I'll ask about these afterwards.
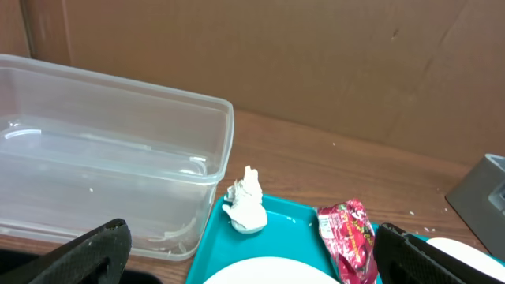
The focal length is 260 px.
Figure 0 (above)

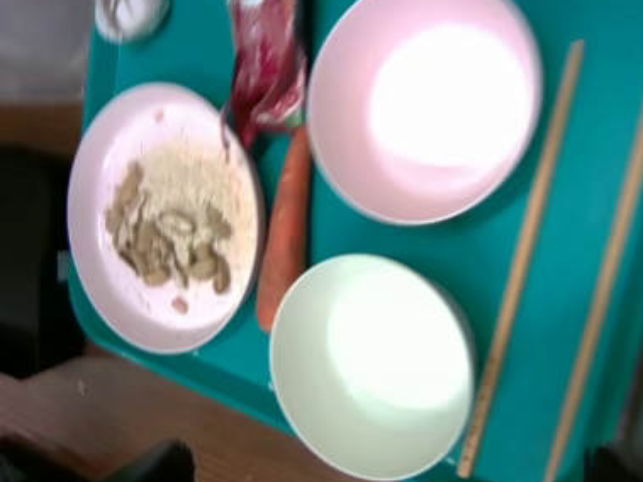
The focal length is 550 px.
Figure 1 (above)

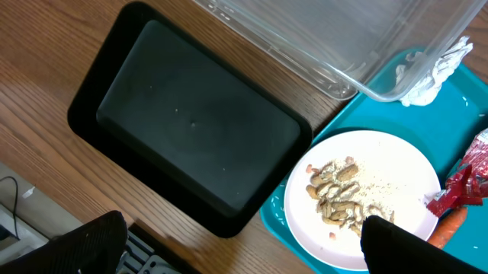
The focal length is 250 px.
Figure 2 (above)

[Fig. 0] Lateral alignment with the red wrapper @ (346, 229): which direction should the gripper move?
right
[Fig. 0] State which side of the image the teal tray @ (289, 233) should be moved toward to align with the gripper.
left
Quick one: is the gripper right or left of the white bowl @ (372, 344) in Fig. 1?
right
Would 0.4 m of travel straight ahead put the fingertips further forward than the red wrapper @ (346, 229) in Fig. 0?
yep
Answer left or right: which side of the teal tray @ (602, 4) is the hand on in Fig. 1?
left
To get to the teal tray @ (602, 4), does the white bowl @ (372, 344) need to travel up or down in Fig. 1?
up
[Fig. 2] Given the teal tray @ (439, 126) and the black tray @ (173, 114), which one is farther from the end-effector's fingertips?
the teal tray
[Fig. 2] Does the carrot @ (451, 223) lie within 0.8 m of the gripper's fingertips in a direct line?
yep
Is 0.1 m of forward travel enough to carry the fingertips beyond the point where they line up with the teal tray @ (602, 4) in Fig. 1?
nope
